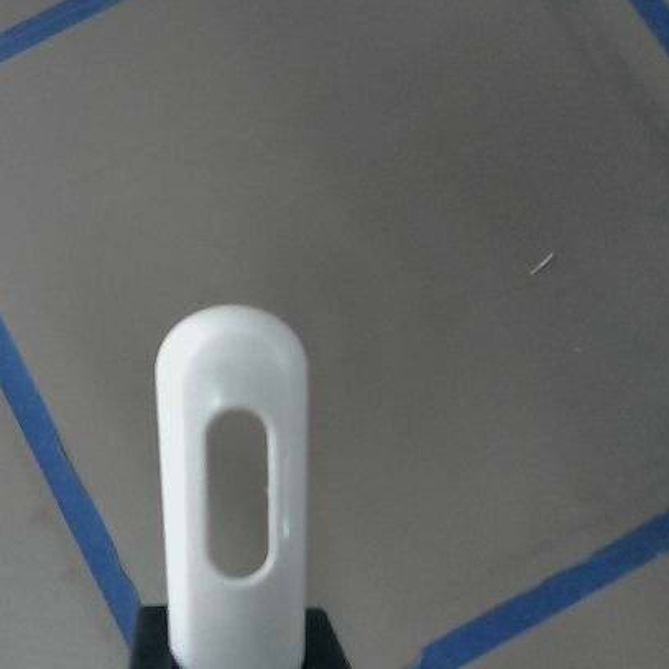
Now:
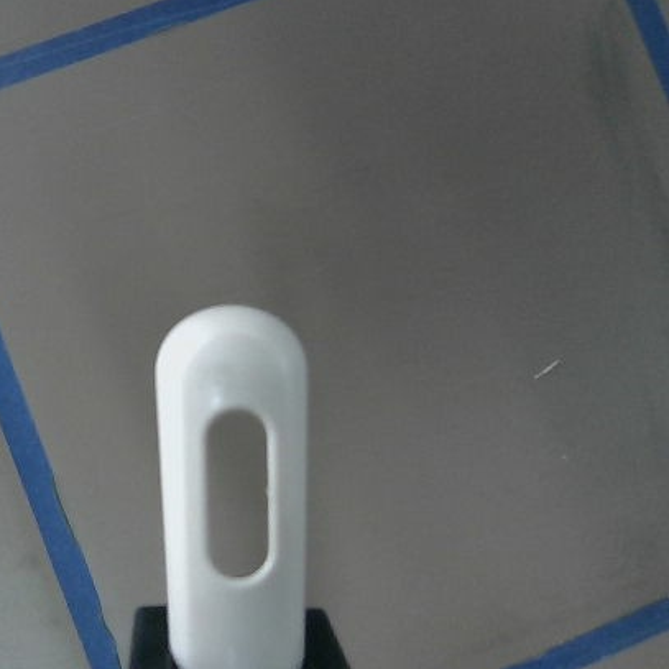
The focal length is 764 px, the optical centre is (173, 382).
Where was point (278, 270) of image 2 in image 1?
[252, 204]
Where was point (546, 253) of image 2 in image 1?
[520, 151]
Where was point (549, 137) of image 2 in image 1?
[505, 41]
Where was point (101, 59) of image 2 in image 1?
[60, 37]
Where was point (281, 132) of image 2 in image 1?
[239, 76]
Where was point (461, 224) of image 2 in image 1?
[428, 135]
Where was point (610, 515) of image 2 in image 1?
[634, 402]
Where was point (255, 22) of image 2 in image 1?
out of view
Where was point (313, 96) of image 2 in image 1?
[264, 38]
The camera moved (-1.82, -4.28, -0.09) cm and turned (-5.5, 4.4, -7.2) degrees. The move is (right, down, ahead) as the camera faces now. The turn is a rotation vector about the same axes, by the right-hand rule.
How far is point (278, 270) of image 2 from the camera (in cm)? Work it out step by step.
Same point in image 1: (252, 204)
Lens distortion: small
With the camera's turn undone = (252, 204) rotated by (5.5, -4.4, 7.2) degrees = (221, 134)
Disparity in y = 134 − 270 = -136 px
Pixels from centre = 134 − 382 = -248 px
Depth = (focal length × move down − pixels from centre × move ahead) / disparity = (764 × (-4.28) − (-248) × (-0.09)) / (-136) = (-3269.92 − 22.32) / (-136) = -3292.24 / (-136) = 24.2 cm
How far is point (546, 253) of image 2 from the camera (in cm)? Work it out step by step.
Same point in image 1: (520, 151)
Lens distortion: small
With the camera's turn undone = (520, 151) rotated by (5.5, -4.4, 7.2) degrees = (491, 120)
Disparity in y = 120 − 253 = -133 px
Pixels from centre = 120 − 382 = -262 px
Depth = (focal length × move down − pixels from centre × move ahead) / disparity = (764 × (-4.28) − (-262) × (-0.09)) / (-133) = (-3269.92 − 23.58) / (-133) = -3293.5 / (-133) = 24.8 cm
